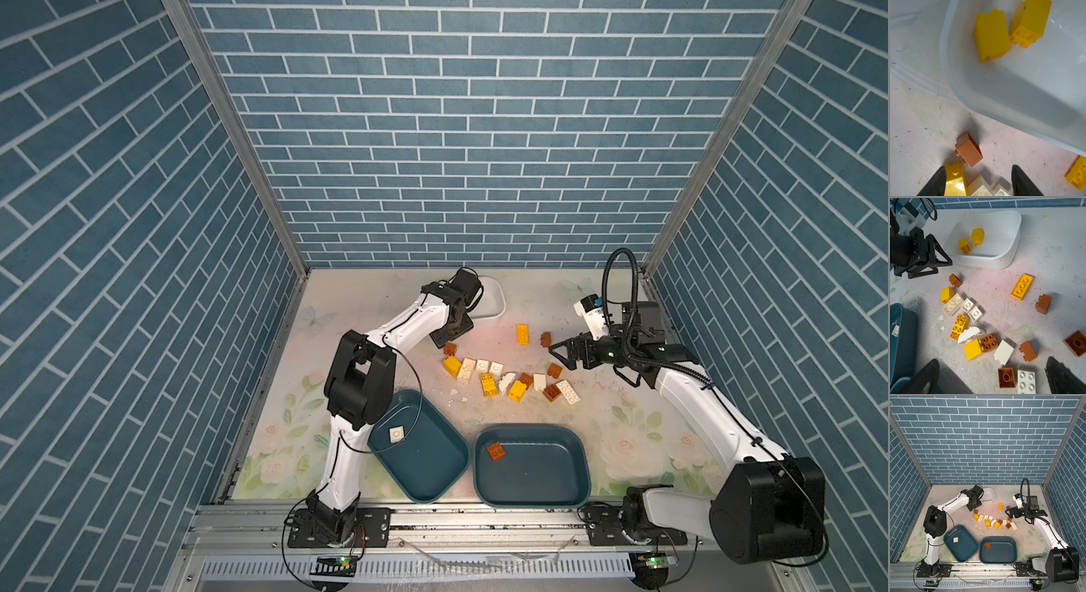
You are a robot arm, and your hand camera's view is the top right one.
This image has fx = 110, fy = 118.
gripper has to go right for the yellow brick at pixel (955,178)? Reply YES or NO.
NO
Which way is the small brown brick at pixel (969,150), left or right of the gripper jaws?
The small brown brick at pixel (969,150)? left.
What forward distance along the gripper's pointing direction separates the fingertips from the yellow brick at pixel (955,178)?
2.7 centimeters from the fingertips.
